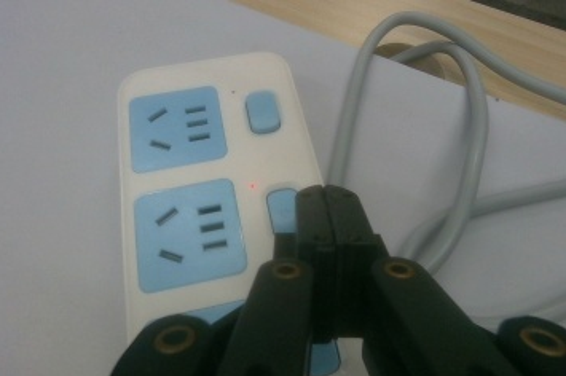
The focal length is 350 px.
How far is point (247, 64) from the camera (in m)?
0.145
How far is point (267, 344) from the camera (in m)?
0.052
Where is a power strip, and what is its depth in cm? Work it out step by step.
Position in the image: (219, 161)
Opposite edges: (122, 200), (297, 191)
Size in pixels = √((297 − 122)² + (200 − 191)²) = 175 px
Actual size ≈ 6.1 cm
Distance = focal length × actual size ÷ size in pixels = 350 × 6.1 ÷ 175 = 12.2 cm
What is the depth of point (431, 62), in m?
0.219
